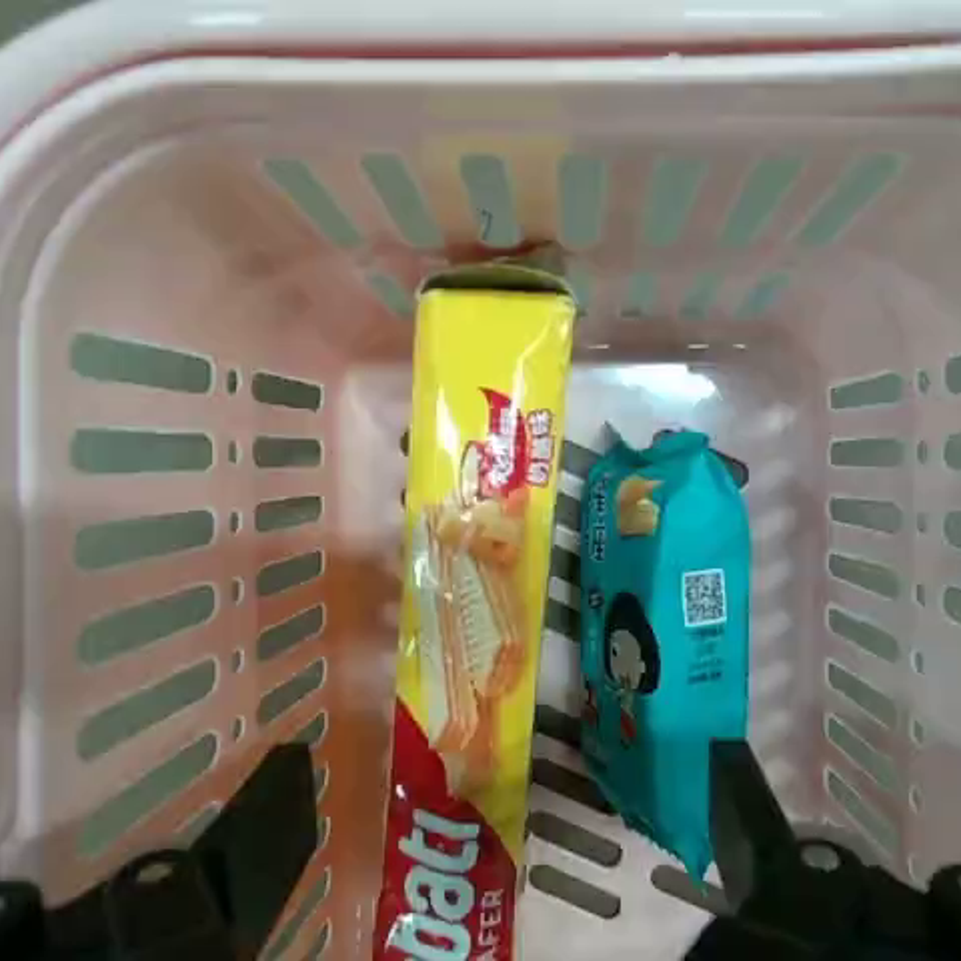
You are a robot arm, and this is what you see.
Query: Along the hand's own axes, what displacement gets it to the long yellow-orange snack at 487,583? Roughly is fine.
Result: Move the gripper 0.01 meters to the left, 0.03 meters up and 0.01 meters forward.
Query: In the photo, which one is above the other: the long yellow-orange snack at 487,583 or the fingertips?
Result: In the photo, the long yellow-orange snack at 487,583 is above the fingertips.
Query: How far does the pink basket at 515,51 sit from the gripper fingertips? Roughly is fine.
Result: Distance is 0.12 meters.
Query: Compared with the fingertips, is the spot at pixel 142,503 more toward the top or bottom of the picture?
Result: The spot at pixel 142,503 is nearer the top of the picture than the fingertips.
